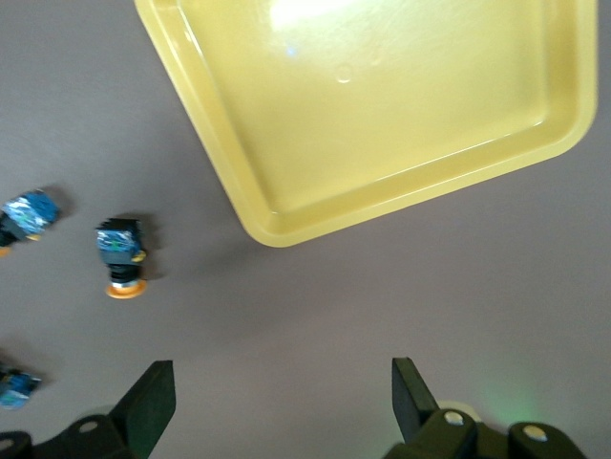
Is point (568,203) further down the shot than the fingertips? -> nope
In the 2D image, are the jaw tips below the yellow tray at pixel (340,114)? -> yep
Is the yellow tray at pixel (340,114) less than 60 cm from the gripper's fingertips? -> yep
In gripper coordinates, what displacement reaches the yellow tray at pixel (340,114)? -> right: 4.3 cm, up: 14.6 cm, forward: 19.4 cm
